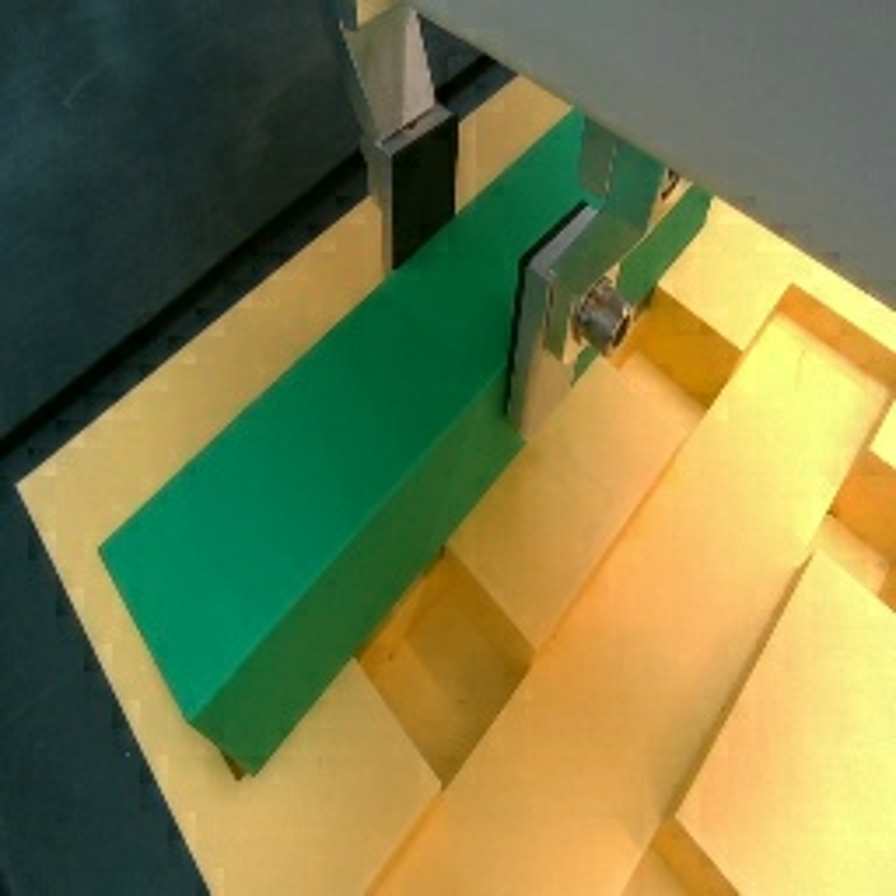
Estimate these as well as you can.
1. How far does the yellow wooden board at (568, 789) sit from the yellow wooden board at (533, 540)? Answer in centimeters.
Around 4.7 cm.
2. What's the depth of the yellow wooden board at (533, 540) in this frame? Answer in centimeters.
Around 15.0 cm.
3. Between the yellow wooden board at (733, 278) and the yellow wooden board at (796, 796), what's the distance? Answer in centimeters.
Around 12.5 cm.
